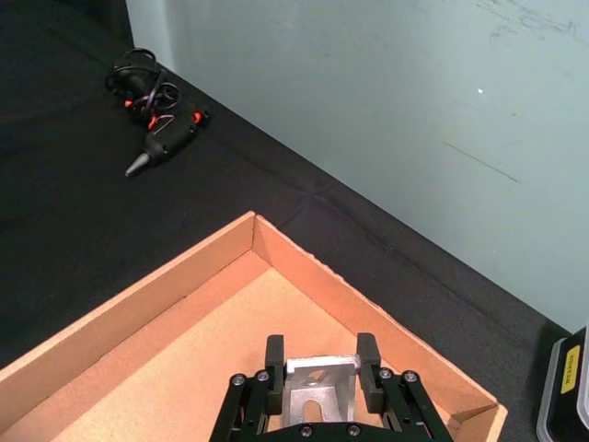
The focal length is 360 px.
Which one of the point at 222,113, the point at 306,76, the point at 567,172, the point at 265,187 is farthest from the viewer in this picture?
the point at 306,76

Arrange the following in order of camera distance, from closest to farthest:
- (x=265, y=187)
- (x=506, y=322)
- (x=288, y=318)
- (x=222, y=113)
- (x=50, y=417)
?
1. (x=50, y=417)
2. (x=288, y=318)
3. (x=506, y=322)
4. (x=265, y=187)
5. (x=222, y=113)

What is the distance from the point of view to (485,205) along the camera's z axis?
1.858ft

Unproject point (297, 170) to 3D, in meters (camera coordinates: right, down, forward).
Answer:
(0.004, -0.052, 0.371)

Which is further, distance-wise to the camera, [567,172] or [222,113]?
[567,172]

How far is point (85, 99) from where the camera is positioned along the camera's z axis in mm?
396

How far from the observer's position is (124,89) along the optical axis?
376mm

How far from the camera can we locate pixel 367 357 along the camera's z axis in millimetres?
148

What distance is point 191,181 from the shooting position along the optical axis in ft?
1.10

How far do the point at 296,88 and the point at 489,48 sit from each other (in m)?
0.35

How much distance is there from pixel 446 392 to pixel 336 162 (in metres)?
0.56

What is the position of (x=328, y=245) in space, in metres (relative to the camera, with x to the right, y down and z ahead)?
(0.029, 0.020, 0.312)

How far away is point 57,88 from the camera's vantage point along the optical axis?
1.322ft

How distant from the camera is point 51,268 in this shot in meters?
0.25

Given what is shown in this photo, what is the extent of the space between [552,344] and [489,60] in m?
0.36

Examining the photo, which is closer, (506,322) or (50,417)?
(50,417)

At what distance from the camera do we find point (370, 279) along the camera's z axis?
0.29 metres

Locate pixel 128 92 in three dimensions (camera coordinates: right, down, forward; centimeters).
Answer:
(-17.5, -13.7, 38.0)

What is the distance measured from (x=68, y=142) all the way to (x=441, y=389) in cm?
37.8

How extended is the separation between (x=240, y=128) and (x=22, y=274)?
0.813ft

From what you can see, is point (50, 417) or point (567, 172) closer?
point (50, 417)

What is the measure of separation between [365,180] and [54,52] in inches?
20.79

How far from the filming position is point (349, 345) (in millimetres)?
250
